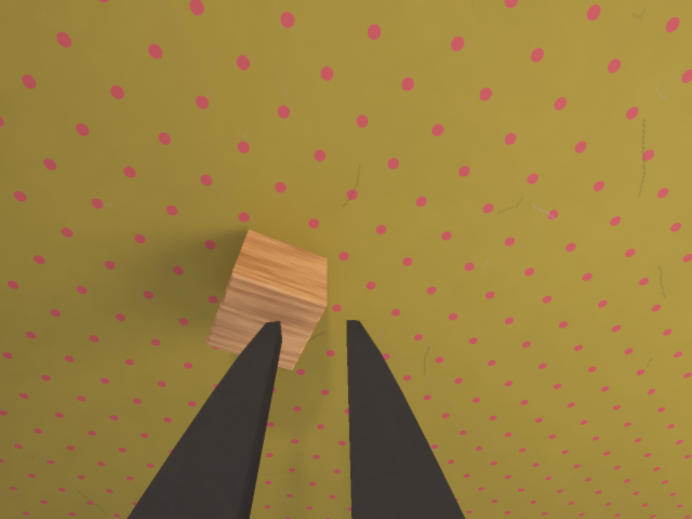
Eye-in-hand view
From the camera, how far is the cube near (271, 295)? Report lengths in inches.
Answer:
5.9 inches
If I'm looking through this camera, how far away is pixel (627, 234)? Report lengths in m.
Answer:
0.187 meters
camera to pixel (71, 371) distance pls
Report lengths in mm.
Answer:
216 millimeters
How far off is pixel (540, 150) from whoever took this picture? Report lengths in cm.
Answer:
16.5 centimeters
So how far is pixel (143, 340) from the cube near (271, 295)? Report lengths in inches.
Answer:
3.9 inches
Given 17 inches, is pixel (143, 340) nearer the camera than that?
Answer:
yes
